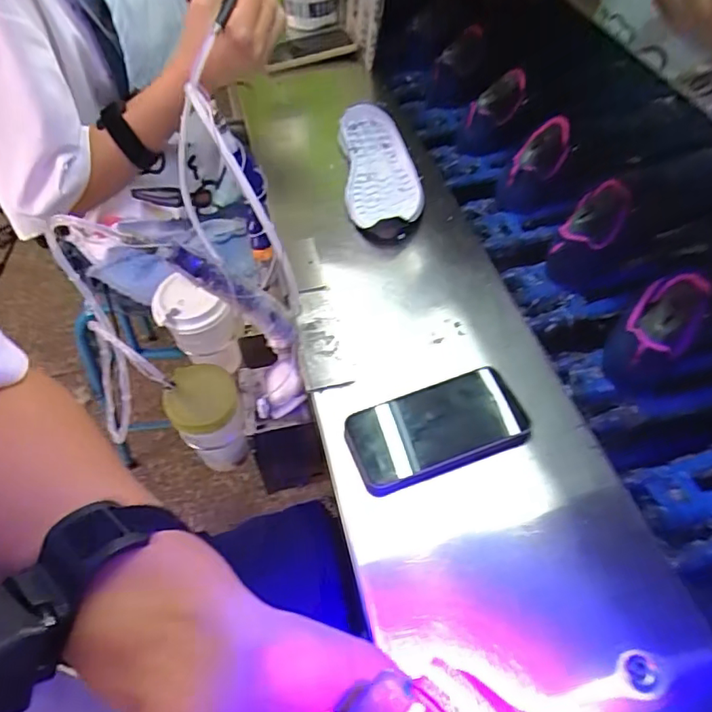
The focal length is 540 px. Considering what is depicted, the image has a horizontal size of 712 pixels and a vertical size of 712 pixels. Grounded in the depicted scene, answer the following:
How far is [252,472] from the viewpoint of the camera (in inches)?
52.68

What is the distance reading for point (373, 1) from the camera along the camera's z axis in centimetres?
89.9

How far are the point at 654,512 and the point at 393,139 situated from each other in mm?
609

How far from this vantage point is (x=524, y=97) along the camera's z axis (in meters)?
0.815

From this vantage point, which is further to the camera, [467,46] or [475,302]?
[467,46]

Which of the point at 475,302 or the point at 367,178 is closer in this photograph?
the point at 475,302

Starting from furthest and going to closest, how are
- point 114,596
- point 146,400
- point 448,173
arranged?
point 146,400
point 448,173
point 114,596

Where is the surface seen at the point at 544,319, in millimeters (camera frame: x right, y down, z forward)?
(226, -44, 651)

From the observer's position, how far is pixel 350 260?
26.10 inches

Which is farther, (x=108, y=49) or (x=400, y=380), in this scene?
(x=108, y=49)

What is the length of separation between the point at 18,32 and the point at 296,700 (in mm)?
583

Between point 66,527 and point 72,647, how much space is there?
0.163 ft

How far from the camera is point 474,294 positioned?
62.7 centimetres

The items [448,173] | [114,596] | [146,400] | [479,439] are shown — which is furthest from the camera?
[146,400]

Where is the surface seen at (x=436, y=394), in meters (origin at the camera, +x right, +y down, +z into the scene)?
(0.077, 0.037, 0.521)

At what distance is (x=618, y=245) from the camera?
2.430 ft

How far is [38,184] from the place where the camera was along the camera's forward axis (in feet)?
1.866

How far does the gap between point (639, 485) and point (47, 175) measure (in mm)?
668

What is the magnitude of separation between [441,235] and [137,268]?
44.8 cm

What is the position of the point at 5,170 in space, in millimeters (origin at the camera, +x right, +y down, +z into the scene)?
(-369, -195, 571)

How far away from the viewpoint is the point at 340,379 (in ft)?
1.781

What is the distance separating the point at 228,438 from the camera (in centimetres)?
60.5

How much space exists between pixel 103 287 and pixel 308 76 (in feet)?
1.828
